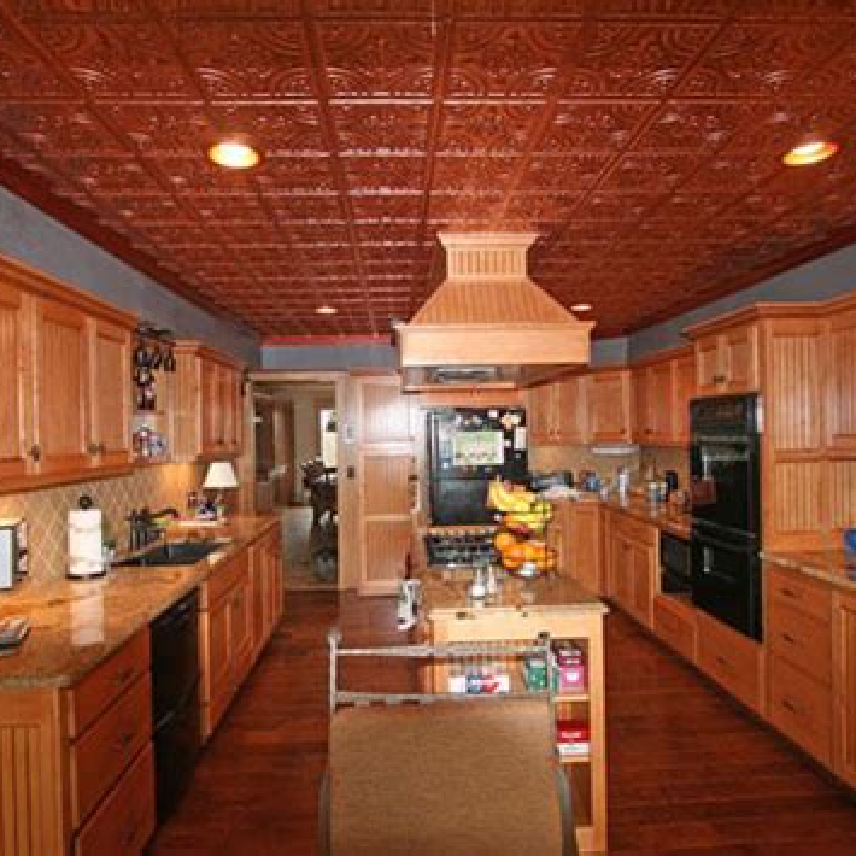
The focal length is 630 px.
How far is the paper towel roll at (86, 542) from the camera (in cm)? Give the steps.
Edge pixels: (87, 508), (86, 578)
Actual size ≈ 33.3 cm
Size in pixels = √((87 - 86)² + (578 - 508)²) = 70 px
Distance from the camera = focal length · actual size / size in pixels = 630 · 33.3 / 70 = 299.7 cm
